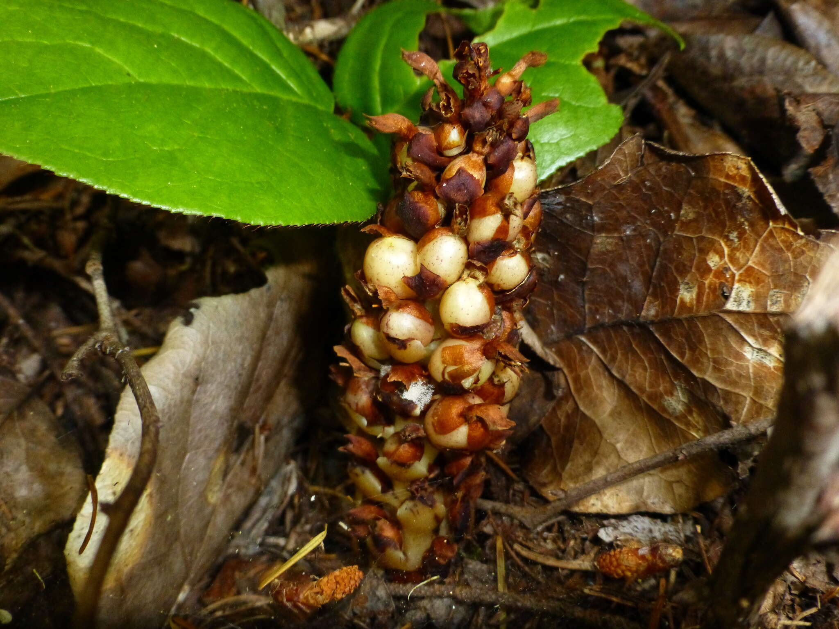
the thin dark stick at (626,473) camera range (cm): 21.0
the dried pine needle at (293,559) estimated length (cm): 2.1
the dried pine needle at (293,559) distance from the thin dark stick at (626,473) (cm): 8.3
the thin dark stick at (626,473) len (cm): 7.1
